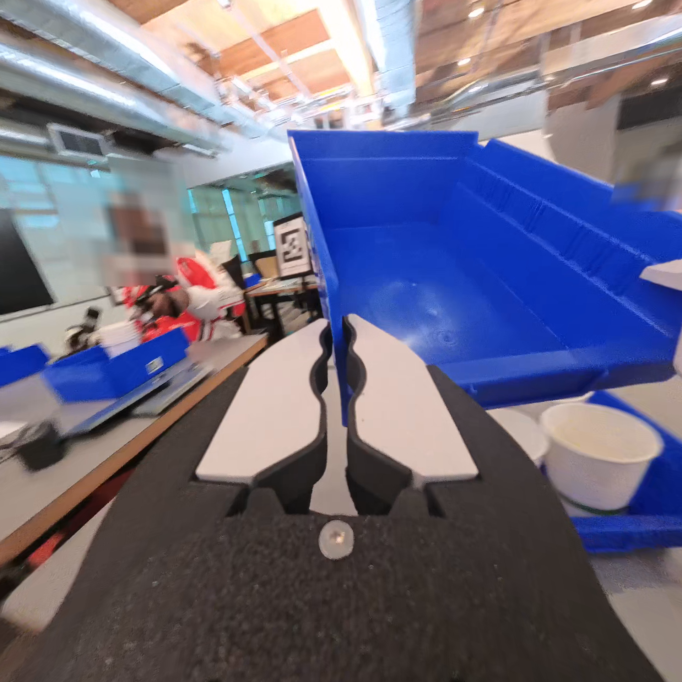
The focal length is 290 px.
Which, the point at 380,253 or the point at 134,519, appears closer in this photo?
the point at 134,519

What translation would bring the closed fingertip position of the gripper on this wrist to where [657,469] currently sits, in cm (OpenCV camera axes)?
(31.8, 13.8, 14.3)

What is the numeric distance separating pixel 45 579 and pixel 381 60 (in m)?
4.126

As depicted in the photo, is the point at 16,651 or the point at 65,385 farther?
the point at 16,651

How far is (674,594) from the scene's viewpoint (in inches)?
9.76

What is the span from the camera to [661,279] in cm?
15.8

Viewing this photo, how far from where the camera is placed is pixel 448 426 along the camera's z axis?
0.074 m

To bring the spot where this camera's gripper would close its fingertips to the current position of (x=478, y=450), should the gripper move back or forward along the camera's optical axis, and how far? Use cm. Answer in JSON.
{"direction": "back", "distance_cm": 7.5}

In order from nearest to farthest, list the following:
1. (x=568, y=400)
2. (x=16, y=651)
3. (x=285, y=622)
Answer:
(x=285, y=622)
(x=568, y=400)
(x=16, y=651)

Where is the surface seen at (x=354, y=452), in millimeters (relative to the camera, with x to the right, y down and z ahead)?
(3, 28, 71)

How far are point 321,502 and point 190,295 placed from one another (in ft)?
2.711

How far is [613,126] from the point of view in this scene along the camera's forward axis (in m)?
4.927

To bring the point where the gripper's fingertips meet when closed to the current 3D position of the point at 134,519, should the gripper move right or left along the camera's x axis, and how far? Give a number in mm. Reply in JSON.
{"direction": "left", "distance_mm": 39}

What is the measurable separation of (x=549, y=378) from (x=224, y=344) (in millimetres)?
1007

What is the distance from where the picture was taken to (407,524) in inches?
2.01

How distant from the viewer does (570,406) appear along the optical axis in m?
0.324

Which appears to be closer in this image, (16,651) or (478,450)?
(478,450)

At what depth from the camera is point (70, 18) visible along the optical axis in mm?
2081

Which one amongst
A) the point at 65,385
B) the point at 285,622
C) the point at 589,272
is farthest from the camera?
the point at 65,385

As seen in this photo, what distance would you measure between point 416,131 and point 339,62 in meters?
5.297

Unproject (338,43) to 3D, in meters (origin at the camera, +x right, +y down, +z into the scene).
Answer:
(-0.027, -3.067, 2.946)

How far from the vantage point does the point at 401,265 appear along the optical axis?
0.298 metres

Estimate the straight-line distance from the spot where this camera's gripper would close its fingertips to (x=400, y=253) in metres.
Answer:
0.204

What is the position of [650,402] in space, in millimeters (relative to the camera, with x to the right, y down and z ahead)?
(503, 101, 466)

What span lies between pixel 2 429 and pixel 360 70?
4632mm

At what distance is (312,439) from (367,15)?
11.447 feet

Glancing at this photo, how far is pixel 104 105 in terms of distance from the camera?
3061 millimetres
